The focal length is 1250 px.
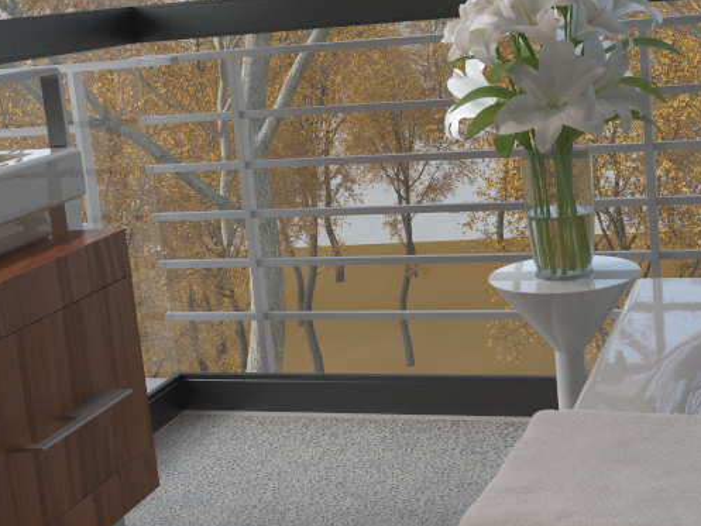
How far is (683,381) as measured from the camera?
5.81ft

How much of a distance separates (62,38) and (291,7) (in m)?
0.55

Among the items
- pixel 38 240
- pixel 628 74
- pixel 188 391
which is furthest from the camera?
pixel 188 391

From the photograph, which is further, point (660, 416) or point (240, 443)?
point (240, 443)

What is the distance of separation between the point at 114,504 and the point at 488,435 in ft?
3.64

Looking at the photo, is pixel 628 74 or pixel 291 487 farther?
pixel 291 487

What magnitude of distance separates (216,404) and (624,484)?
2.35 metres

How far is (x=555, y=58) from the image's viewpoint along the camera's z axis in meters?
2.28

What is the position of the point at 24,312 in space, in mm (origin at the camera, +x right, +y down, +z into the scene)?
(-495, 74, 1938)

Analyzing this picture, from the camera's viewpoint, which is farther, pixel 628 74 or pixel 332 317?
pixel 332 317

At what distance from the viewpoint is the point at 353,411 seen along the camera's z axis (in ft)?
10.7

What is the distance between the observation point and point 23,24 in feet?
9.05

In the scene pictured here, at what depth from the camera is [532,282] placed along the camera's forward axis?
2463 mm

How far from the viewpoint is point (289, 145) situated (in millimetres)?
55879

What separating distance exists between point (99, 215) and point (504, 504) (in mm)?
6779

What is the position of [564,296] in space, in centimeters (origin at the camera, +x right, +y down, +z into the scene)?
(41, 6, 238)

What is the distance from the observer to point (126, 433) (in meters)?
2.21

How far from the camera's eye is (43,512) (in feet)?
6.50

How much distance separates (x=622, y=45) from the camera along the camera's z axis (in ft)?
7.85

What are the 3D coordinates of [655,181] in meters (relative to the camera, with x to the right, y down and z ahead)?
(1.56, -0.42, 6.32)

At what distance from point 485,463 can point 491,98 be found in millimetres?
862

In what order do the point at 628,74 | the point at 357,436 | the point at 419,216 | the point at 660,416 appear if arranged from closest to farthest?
the point at 660,416
the point at 628,74
the point at 357,436
the point at 419,216

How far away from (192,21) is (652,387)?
181 cm
